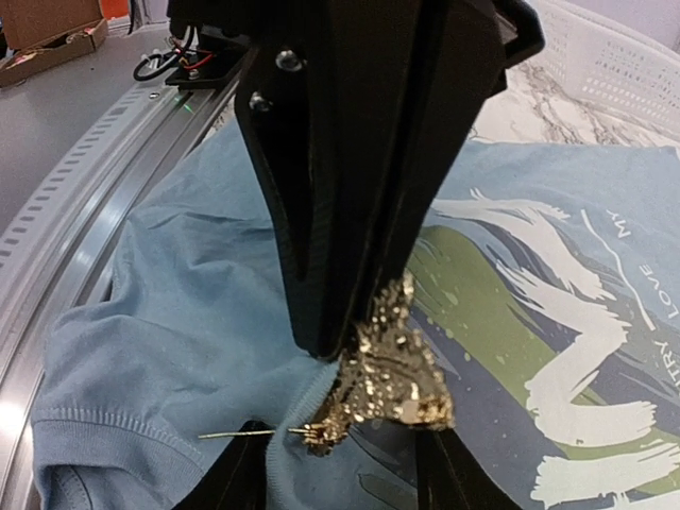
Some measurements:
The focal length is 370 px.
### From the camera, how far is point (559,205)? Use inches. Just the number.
8.6

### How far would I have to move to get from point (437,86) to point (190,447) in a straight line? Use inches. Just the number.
5.0

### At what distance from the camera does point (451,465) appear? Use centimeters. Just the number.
6.8

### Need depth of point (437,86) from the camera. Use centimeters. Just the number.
6.4

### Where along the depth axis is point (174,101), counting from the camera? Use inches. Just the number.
12.1

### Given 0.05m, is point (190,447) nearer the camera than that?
No.

